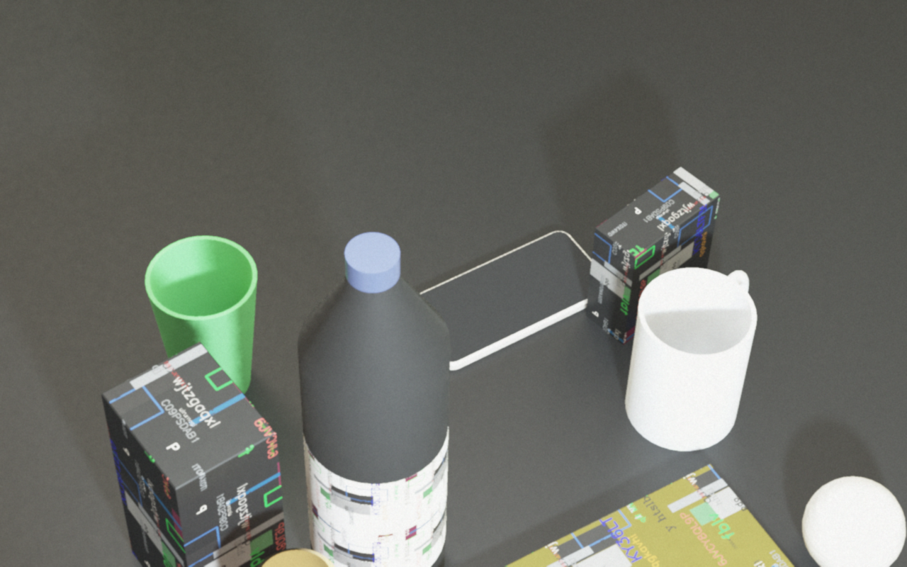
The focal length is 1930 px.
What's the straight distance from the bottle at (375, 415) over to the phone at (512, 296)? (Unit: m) About 0.36 meters, straight-line.
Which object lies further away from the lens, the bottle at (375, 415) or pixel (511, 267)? Pixel (511, 267), it's more distant.
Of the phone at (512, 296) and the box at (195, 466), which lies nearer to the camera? That would be the box.
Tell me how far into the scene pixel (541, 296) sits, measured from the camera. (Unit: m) About 1.43 meters.
